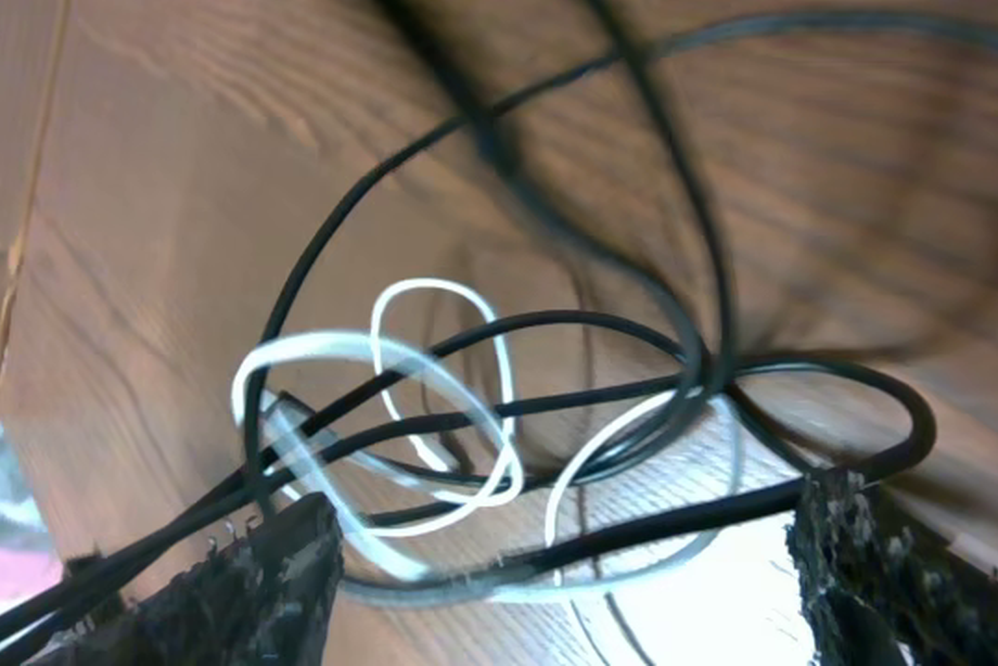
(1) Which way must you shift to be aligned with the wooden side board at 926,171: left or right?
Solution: right
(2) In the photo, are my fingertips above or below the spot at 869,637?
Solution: above
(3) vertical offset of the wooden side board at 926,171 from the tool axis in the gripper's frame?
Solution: up: 4.4 centimetres
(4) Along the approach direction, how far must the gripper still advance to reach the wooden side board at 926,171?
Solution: 9.0 centimetres
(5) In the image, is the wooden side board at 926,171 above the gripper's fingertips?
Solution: yes
